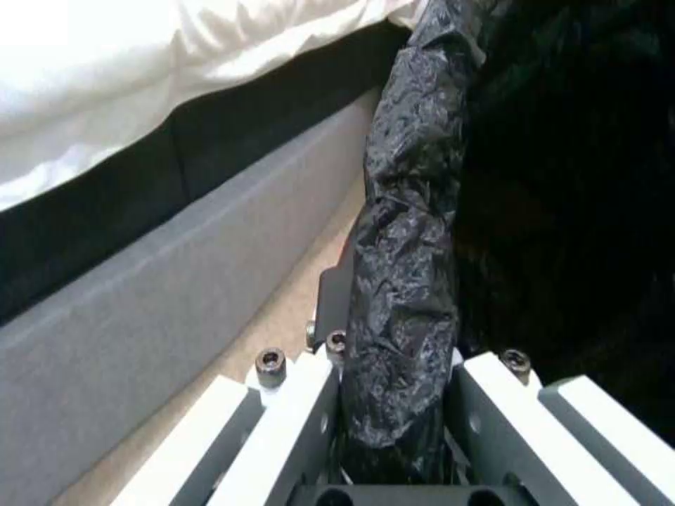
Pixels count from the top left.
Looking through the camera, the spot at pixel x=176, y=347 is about 0.470 m away.
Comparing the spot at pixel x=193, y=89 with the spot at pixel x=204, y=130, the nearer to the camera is the spot at pixel x=193, y=89.
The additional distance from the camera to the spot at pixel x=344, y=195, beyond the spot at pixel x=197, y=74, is 0.492 m.
